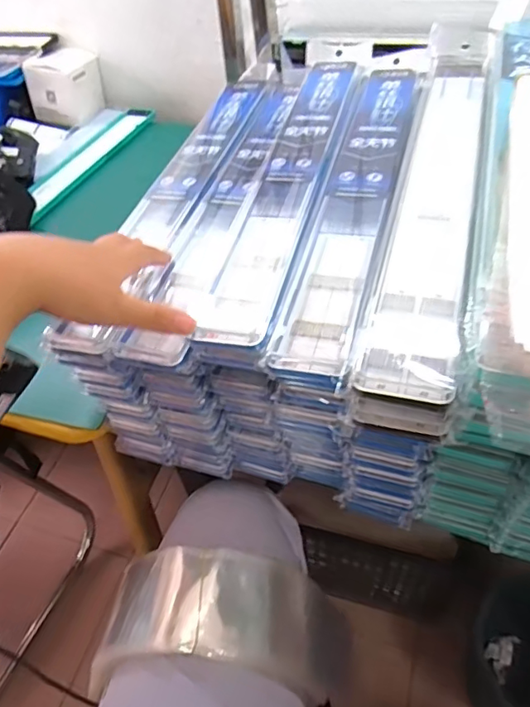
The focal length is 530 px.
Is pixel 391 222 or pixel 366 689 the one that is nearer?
pixel 391 222

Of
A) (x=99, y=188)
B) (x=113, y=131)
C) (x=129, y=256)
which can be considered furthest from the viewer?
(x=113, y=131)

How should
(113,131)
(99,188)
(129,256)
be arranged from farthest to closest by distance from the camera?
(113,131) > (99,188) > (129,256)

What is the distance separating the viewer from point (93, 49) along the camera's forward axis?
930 mm

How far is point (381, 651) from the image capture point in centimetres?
95.1

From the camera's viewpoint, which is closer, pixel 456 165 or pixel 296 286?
pixel 296 286

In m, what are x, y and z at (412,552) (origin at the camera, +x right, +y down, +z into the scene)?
(0.235, 0.316, 0.834)

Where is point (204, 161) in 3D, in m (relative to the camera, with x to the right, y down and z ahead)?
(-0.062, -0.196, 0.534)

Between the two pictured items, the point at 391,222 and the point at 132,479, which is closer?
the point at 391,222

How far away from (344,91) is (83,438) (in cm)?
44.8

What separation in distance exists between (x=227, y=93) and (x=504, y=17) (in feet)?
1.00

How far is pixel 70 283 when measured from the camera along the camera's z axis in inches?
11.92

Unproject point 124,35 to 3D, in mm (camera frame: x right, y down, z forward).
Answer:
(-239, -542, 895)

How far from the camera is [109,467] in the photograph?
29.73 inches

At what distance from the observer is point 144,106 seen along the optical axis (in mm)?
964

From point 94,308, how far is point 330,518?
0.67m

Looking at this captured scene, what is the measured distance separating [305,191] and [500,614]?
0.88 m

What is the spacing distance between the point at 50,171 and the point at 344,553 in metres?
0.79

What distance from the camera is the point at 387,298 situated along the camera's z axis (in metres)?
0.34

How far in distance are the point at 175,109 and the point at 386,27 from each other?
394 millimetres

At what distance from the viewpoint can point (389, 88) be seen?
560 mm

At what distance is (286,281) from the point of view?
384mm

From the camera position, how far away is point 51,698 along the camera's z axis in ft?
3.24
